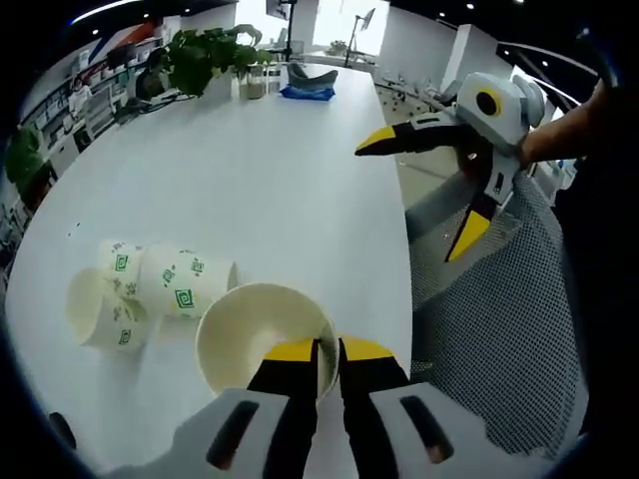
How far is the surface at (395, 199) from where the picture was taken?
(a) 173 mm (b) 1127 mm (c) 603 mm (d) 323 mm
(d)
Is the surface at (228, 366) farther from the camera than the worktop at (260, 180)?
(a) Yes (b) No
(b)
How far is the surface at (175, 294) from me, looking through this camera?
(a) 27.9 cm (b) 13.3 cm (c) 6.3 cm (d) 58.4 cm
(b)
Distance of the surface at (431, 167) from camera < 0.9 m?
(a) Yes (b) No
(b)
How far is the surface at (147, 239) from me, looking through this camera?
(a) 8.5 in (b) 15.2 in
(a)
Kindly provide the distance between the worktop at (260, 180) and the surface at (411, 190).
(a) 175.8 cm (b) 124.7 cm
(a)
